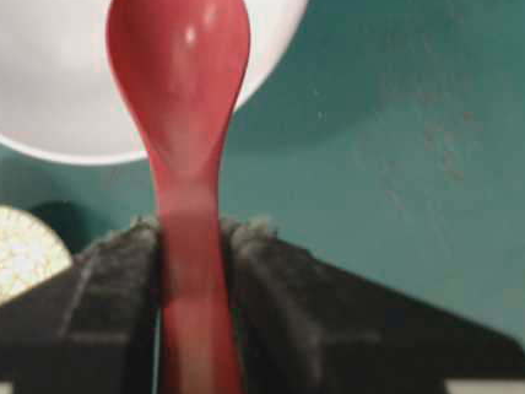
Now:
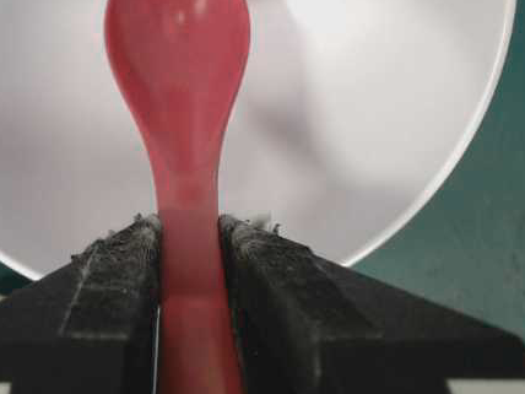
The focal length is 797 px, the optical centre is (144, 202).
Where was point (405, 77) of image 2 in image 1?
out of view
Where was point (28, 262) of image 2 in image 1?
[22, 141]
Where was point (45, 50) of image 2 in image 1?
[33, 10]
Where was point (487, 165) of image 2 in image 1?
[386, 51]
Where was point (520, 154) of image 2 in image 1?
[410, 37]
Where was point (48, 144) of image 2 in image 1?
[39, 74]
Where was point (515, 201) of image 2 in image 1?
[415, 78]
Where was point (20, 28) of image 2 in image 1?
out of view
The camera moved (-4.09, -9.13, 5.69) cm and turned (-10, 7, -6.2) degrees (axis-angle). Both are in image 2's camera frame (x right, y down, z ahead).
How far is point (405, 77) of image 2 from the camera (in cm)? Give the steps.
Match in image 1: out of view, so can't triangulate
Depth by eye: about 19.9 cm
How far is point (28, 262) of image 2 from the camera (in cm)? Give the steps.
Match in image 1: (22, 141)
Lens distortion: small
Without the rotation = (22, 141) rotated by (10, -7, 6.2) degrees = (-70, -25)
Shift in y = -25 - 262 = -287 px
Pixels from centre = -25 - 202 = -227 px
Depth = (focal length * move down - pixels from centre * move ahead) / shift = (797 * (-9.13) - (-227) * 5.69) / (-287) = (-7276.61 - (-1291.63)) / (-287) = -5984.98 / (-287) = 20.9 cm
